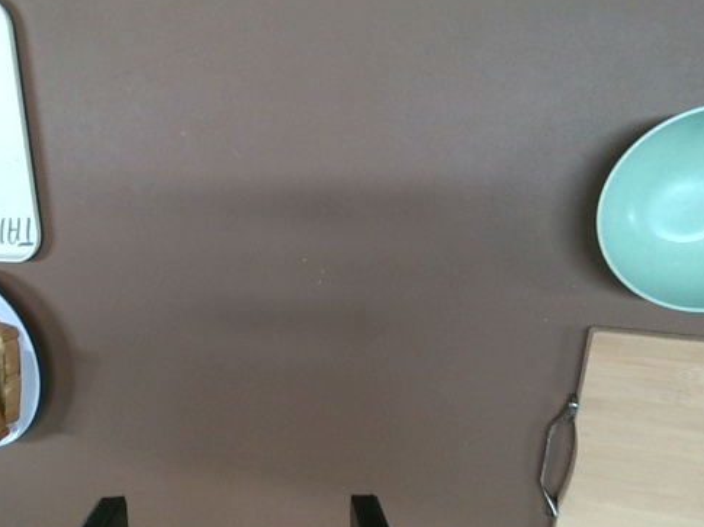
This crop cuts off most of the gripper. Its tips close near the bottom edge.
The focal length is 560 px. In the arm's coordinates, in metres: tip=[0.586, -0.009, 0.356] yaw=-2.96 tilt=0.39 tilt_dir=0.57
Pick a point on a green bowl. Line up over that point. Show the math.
Green bowl: pixel (674, 206)
Spot straight below the gripper: (406, 280)
Offset right in the picture ≈ 0.186 m
Offset up in the picture ≈ 0.067 m
Picture right, in the arm's axes = (cos(yaw), sin(yaw)) = (cos(-2.96), sin(-2.96)) = (-0.984, -0.181)
Picture up, in the arm's axes = (-sin(yaw), cos(yaw)) = (0.181, -0.984)
Move = offset right * picture right + offset up * picture up = 0.186 * (-0.984, -0.181) + 0.067 * (0.181, -0.984) = (-0.171, -0.100) m
New position = tip + move = (0.586, -0.009) + (-0.171, -0.100) = (0.415, -0.109) m
Length of the move = sqrt((-0.171)^2 + (-0.100)^2) = 0.198 m
Lined up to begin with (within 0.02 m)? 0.198 >= 0.02, so no
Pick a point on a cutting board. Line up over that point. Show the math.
Cutting board: pixel (659, 455)
Spot straight below the gripper: (406, 280)
Offset right in the picture ≈ 0.206 m
Offset up in the picture ≈ -0.127 m
Picture right, in the arm's axes = (cos(yaw), sin(yaw)) = (cos(-2.96), sin(-2.96)) = (-0.984, -0.181)
Picture up, in the arm's axes = (-sin(yaw), cos(yaw)) = (0.181, -0.984)
Move = offset right * picture right + offset up * picture up = 0.206 * (-0.984, -0.181) + (-0.127) * (0.181, -0.984) = (-0.226, 0.088) m
New position = tip + move = (0.586, -0.009) + (-0.226, 0.088) = (0.360, 0.079) m
Length of the move = sqrt((-0.226)^2 + 0.088^2) = 0.243 m
Lined up to begin with (within 0.02 m)? 0.243 >= 0.02, so no
